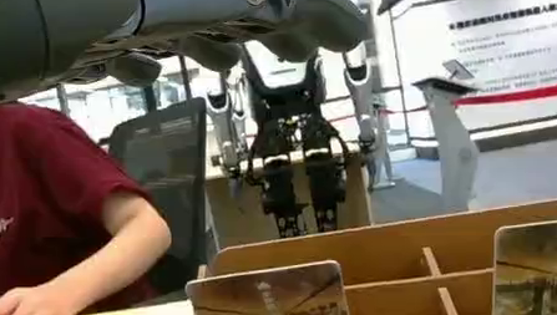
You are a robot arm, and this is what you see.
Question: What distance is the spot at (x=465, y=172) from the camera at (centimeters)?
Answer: It's roughly 286.6 centimeters from the lens.

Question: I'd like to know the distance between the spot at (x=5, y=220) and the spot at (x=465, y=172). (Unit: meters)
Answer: I'd say 2.525 meters.

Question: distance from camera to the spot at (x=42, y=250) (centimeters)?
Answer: The depth is 75.2 centimeters.

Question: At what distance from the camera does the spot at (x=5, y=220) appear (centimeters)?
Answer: About 73.4 centimeters.

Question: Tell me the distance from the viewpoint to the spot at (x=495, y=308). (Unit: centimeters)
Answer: I'd say 18.7 centimeters.

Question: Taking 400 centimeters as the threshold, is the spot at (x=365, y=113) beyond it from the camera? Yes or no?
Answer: no

